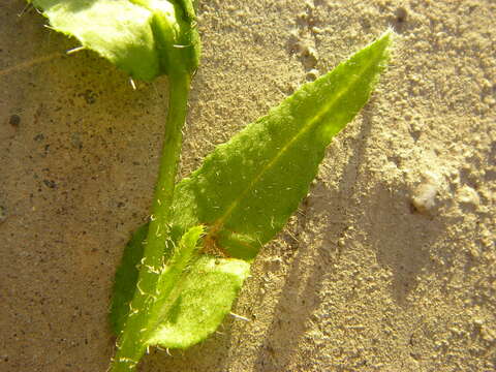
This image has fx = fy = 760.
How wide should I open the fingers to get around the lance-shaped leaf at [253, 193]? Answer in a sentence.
For the lance-shaped leaf at [253, 193], the width is 0.4 inches.

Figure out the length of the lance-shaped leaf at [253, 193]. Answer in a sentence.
Measured end to end, the lance-shaped leaf at [253, 193] is approximately 1.5 inches.

